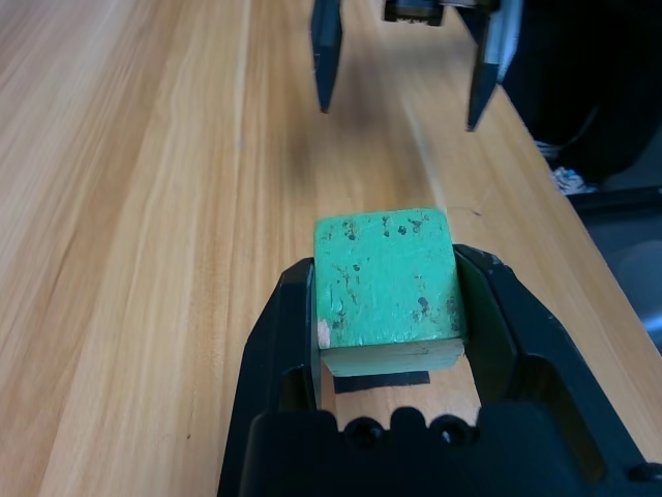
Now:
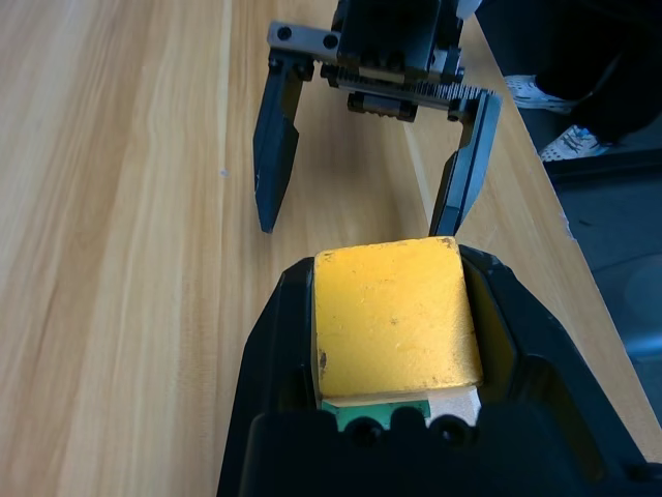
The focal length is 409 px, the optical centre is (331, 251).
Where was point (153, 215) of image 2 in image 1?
[172, 174]
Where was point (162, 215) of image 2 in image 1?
[181, 174]
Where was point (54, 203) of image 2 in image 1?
[78, 163]
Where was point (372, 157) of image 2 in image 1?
[377, 132]
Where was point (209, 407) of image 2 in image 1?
[220, 331]
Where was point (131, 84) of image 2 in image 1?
[156, 74]
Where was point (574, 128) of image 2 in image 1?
[561, 170]
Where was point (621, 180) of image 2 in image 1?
[608, 217]
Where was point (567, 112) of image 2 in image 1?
[554, 156]
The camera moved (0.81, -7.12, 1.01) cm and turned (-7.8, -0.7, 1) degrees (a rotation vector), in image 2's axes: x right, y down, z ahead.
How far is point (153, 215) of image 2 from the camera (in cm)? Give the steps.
In image 1: (172, 174)
Lens distortion: small
Without the rotation = (172, 174) rotated by (7.8, 0.7, -1) degrees = (170, 118)
Disparity in y = 118 - 215 = -97 px
Pixels from centre = 118 - 251 = -133 px
Depth = (focal length * move down - pixels from centre * move ahead) / disparity = (409 * (-7.12) - (-133) * 1.01) / (-97) = (-2912.08 - (-134.33)) / (-97) = -2777.75 / (-97) = 28.6 cm
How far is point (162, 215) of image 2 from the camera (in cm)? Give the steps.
In image 1: (181, 174)
Lens distortion: small
Without the rotation = (181, 174) rotated by (7.8, 0.7, -1) degrees = (180, 118)
Disparity in y = 118 - 215 = -97 px
Pixels from centre = 118 - 251 = -133 px
Depth = (focal length * move down - pixels from centre * move ahead) / disparity = (409 * (-7.12) - (-133) * 1.01) / (-97) = (-2912.08 - (-134.33)) / (-97) = -2777.75 / (-97) = 28.6 cm
